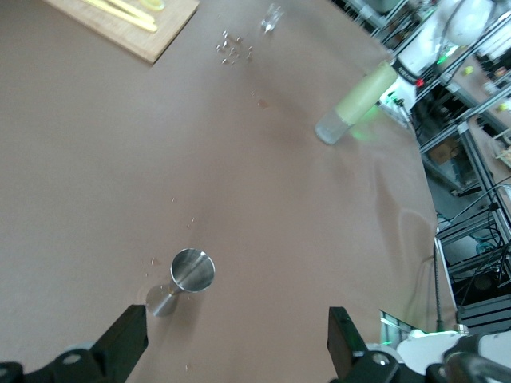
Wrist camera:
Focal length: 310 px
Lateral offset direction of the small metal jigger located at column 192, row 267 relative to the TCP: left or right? left
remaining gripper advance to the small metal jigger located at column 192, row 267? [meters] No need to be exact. 0.17
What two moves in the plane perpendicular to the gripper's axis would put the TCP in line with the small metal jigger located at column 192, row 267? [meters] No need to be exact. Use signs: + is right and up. [-0.06, -0.03]
